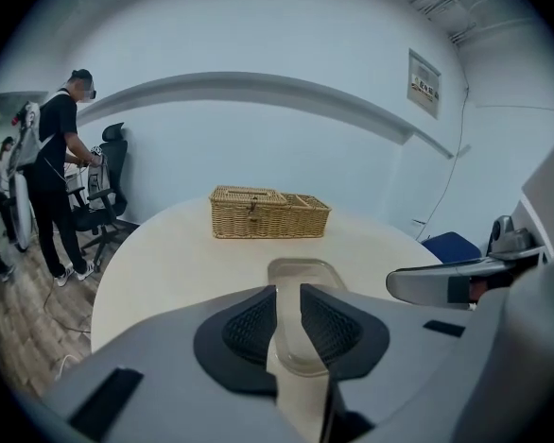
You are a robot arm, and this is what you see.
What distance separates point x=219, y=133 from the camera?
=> 96.2 cm
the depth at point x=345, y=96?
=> 74.2 cm
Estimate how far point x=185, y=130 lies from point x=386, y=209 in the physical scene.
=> 192.2 cm
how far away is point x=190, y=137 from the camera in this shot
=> 96.6 cm
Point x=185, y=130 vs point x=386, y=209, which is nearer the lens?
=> point x=185, y=130
